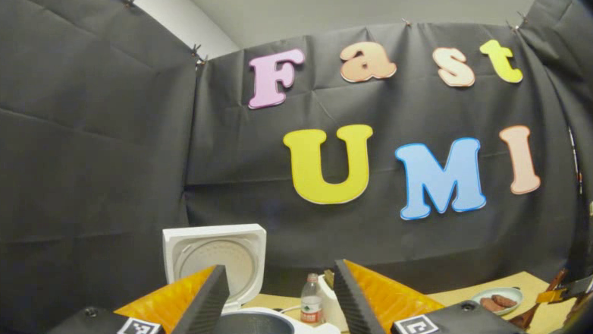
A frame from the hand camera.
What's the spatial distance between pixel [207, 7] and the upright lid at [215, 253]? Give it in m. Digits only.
2.98
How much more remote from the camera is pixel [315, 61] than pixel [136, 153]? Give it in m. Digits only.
0.22
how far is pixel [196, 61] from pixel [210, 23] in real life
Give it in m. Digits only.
1.63
